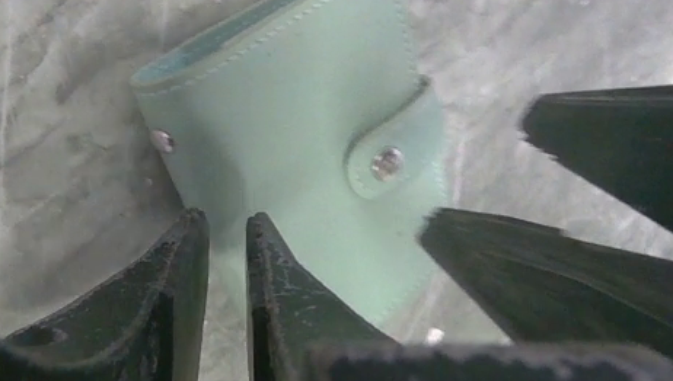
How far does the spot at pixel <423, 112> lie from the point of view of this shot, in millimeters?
187

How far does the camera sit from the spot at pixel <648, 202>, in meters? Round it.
0.16

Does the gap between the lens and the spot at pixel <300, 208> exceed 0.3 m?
no

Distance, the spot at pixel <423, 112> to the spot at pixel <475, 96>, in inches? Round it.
2

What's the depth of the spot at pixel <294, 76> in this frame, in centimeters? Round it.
15

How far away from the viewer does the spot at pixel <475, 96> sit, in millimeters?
225

